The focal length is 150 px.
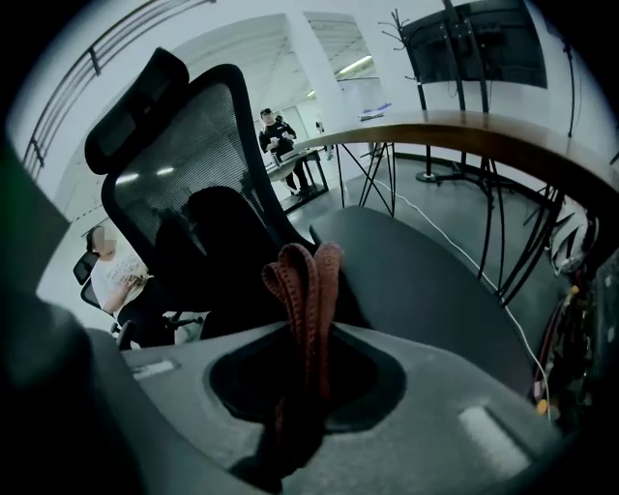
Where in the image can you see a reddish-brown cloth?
(305, 279)

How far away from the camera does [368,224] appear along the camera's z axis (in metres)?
0.137

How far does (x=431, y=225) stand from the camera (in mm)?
875

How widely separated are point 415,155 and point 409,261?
2518 millimetres

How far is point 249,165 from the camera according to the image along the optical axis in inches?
10.43

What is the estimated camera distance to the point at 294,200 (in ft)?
6.425

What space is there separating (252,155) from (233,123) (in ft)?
0.289

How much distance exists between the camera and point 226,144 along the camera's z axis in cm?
24.4

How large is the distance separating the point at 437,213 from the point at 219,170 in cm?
135.3

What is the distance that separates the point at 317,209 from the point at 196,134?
4.837 feet

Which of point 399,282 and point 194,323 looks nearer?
point 399,282

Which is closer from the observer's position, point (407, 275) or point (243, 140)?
point (407, 275)

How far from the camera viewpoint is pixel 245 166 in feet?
0.879

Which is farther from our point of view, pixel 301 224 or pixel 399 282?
pixel 301 224

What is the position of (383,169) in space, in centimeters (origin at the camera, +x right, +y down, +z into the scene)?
(97.5, -108.6, 176.1)

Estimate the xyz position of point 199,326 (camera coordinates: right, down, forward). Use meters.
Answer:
(-1.024, 0.707, 1.040)

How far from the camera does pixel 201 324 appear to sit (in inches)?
40.80

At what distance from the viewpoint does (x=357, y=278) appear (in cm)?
10.3
